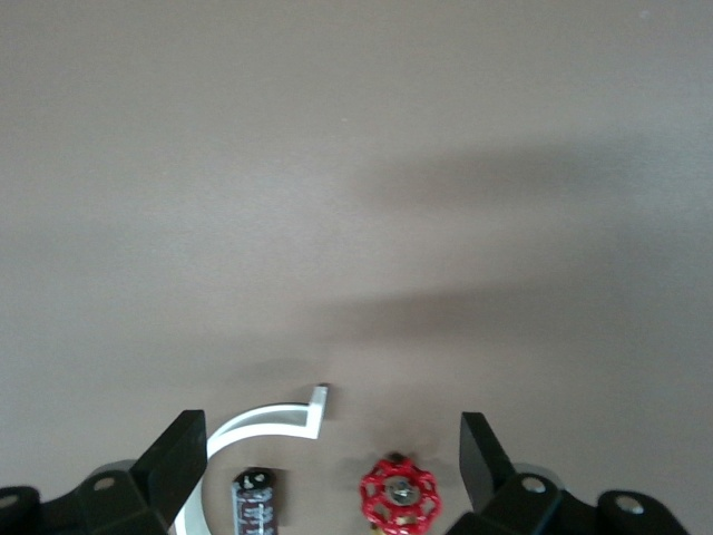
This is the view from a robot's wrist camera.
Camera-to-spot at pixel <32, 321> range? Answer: roughly 31.3 cm
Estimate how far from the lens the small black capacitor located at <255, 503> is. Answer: roughly 28.6 cm
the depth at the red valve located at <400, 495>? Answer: roughly 26.8 cm
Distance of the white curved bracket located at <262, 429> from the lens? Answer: roughly 27.8 cm
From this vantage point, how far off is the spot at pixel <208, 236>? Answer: roughly 28.8 cm
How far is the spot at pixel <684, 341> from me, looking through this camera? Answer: roughly 26.5 cm
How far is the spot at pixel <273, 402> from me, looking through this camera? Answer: roughly 30.2 cm
